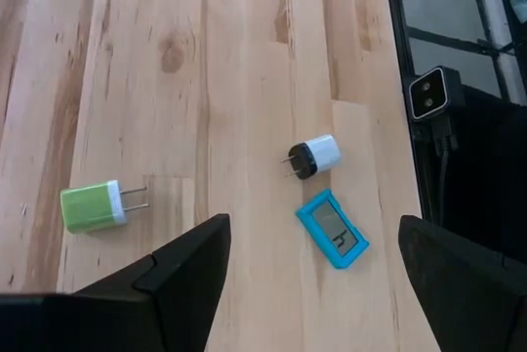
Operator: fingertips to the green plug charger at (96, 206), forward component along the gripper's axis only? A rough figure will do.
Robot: 9 cm
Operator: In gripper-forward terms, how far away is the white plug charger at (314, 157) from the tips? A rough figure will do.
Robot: 16 cm
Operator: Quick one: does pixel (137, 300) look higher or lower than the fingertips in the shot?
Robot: Lower
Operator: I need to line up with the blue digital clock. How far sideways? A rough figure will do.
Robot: Right 3 cm
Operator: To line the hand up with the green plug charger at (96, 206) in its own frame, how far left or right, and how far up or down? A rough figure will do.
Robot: Left 13 cm and down 3 cm
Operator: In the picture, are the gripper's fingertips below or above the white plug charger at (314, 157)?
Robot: Below
